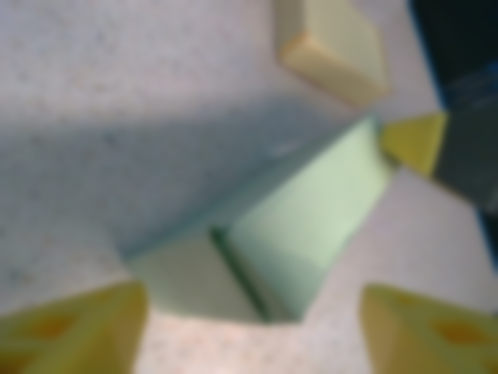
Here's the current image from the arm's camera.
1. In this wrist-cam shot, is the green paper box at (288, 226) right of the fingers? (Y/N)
Y.
